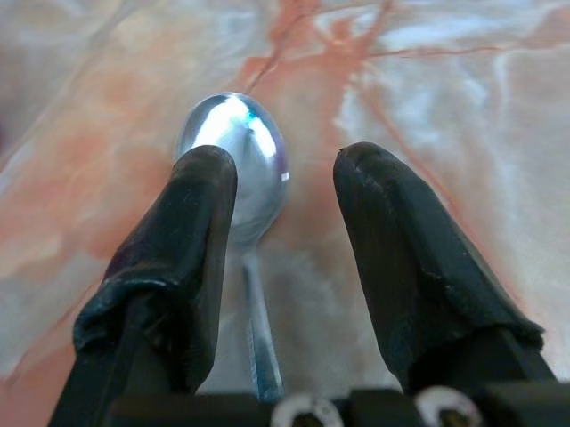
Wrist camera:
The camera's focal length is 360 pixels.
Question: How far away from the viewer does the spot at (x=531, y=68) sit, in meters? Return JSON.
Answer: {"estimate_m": 0.170}

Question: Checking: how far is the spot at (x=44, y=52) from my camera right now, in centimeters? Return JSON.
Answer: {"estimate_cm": 21.0}

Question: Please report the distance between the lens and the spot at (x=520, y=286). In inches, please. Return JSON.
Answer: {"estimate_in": 4.5}

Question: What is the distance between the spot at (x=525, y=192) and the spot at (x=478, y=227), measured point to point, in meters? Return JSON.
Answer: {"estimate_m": 0.026}

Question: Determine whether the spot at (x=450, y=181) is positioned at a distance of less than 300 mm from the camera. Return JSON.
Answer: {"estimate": true}

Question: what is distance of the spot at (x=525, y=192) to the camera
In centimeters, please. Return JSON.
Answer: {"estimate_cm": 13.3}

